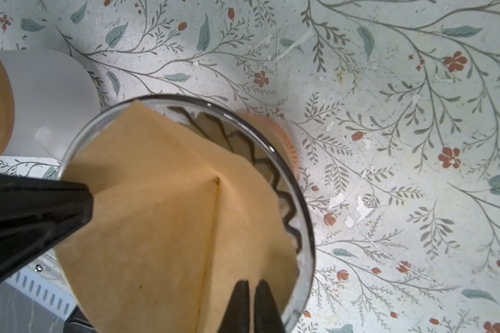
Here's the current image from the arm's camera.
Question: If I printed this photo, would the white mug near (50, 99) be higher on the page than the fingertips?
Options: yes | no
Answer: yes

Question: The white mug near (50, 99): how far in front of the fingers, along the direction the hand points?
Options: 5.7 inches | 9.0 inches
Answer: 5.7 inches

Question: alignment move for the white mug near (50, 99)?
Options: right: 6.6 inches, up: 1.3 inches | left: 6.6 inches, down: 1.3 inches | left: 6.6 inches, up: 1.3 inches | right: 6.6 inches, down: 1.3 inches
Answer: left: 6.6 inches, up: 1.3 inches

